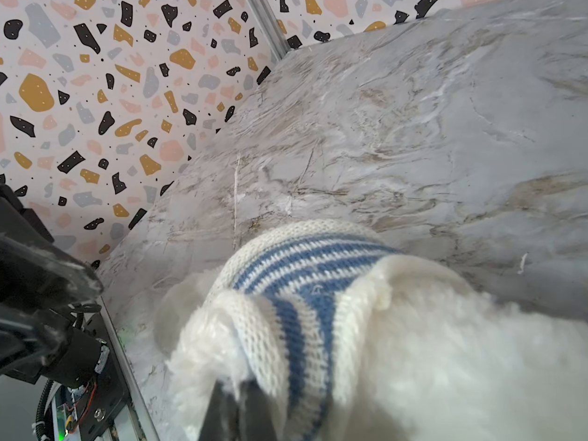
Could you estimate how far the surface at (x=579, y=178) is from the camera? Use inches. Estimated at 11.9 inches.
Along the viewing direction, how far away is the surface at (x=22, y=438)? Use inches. I'd estimate 15.8 inches.
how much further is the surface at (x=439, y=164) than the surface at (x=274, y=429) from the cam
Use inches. The surface at (x=439, y=164) is 11.9 inches farther back.
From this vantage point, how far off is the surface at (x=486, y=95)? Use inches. I'd estimate 16.0 inches.
